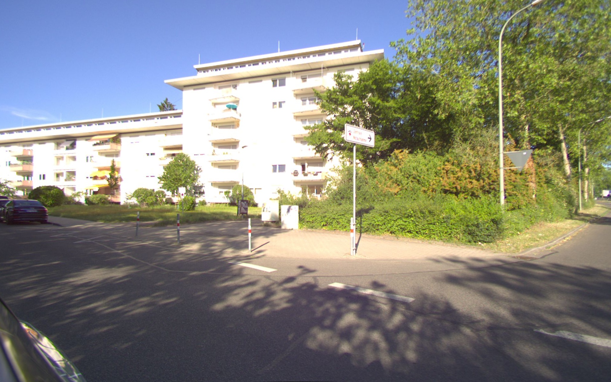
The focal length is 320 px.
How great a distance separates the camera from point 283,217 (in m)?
14.5

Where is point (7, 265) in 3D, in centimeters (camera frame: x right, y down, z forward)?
(-723, 180, 783)

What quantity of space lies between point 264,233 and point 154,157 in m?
42.3

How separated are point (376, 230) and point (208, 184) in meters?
34.6

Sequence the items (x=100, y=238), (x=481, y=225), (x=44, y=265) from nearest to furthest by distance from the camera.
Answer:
(x=44, y=265) → (x=481, y=225) → (x=100, y=238)

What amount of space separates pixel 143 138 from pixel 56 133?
73.0 ft

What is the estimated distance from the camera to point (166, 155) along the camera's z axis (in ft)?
162

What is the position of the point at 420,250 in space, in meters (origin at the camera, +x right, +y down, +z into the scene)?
(3.64, 1.78, 9.67)

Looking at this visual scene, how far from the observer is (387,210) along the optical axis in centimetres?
1268

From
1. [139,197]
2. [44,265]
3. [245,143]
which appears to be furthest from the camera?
[139,197]

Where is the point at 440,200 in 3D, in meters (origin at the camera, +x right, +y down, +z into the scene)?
(5.66, 0.41, 12.81)

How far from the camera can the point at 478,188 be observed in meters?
13.9

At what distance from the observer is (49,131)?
5856 cm

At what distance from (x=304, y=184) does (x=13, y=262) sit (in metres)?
31.6

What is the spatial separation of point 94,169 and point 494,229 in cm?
5852

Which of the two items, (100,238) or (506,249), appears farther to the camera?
(100,238)

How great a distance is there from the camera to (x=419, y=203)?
533 inches

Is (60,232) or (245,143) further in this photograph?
(245,143)

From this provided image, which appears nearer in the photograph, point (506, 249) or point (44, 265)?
point (44, 265)

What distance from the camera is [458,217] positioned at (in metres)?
10.8

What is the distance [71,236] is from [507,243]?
18481 millimetres

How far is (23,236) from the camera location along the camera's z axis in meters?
15.2

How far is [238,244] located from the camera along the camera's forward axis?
36.4ft
